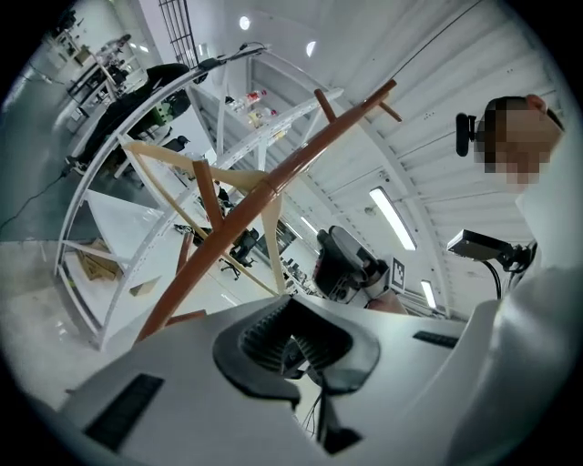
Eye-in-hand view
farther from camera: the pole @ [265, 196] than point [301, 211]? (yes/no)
no

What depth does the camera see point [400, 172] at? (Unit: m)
1.298 meters

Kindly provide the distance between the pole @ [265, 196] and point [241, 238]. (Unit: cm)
292.8 centimeters

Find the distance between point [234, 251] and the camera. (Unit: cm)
286.8 centimeters

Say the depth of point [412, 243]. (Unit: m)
1.615 meters

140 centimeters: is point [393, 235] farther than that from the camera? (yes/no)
yes

